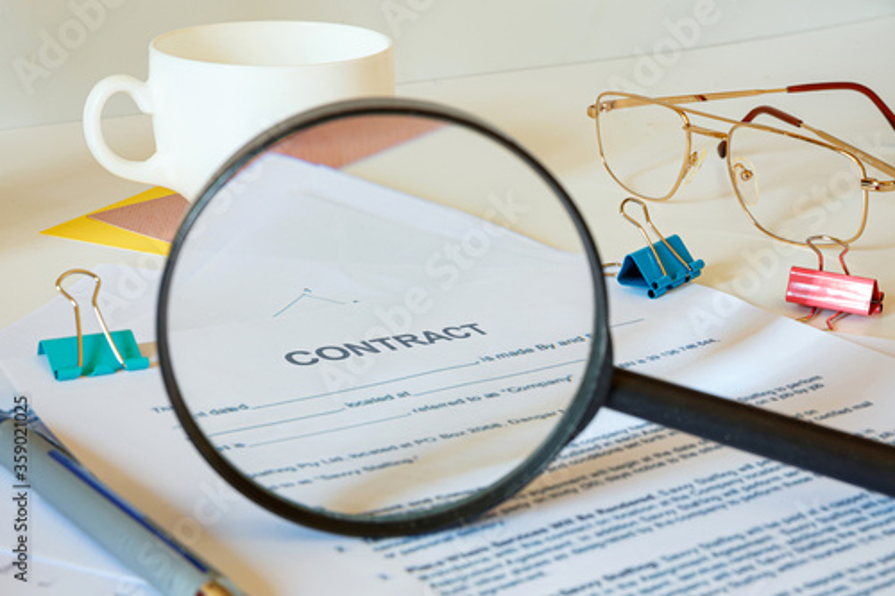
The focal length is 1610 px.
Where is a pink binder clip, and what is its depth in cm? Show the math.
Pixel: (833, 289)
Endpoints: (790, 272), (881, 305)
Span in the image = √((881 - 790)² + (305 - 272)²) = 97 px
True span ≈ 2.5 cm
Distance from the camera = focal length · true span / span in the image = 1610 · 2.5 / 97 = 41.5 cm
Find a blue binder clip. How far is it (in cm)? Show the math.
Pixel: (90, 344)
Endpoints: (56, 287), (140, 369)
Span in the image = √((140 - 56)² + (369 - 287)²) = 117 px
True span ≈ 2.8 cm
Distance from the camera = focal length · true span / span in the image = 1610 · 2.8 / 117 = 38.5 cm
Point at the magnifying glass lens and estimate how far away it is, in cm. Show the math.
Pixel: (382, 319)
Endpoints: (163, 348), (600, 290)
Span in the image = √((600 - 163)² + (348 - 290)²) = 441 px
True span ≈ 10.3 cm
Distance from the camera = focal length · true span / span in the image = 1610 · 10.3 / 441 = 37.6 cm
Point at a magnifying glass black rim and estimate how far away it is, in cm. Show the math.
Pixel: (450, 510)
Endpoints: (249, 142), (511, 493)
Span in the image = √((511 - 249)² + (493 - 142)²) = 438 px
True span ≈ 8.8 cm
Distance from the camera = focal length · true span / span in the image = 1610 · 8.8 / 438 = 32.3 cm
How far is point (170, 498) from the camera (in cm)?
33.7
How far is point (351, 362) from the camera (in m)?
0.383
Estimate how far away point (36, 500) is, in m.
0.335
